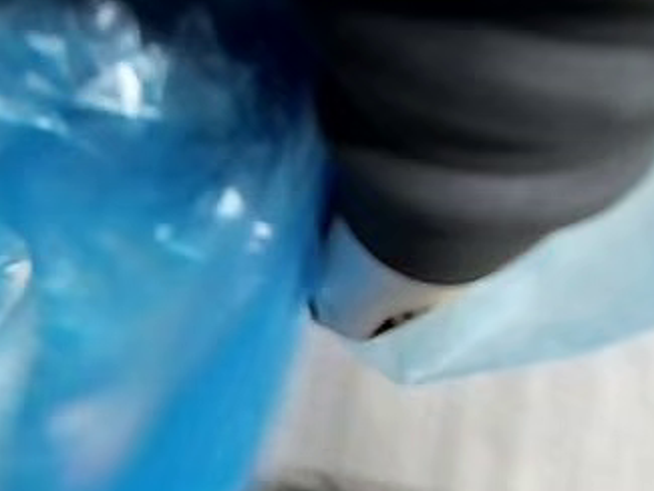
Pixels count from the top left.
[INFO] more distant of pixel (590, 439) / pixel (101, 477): pixel (590, 439)
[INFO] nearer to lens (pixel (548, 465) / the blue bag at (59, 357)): the blue bag at (59, 357)
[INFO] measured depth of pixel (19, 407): 71mm
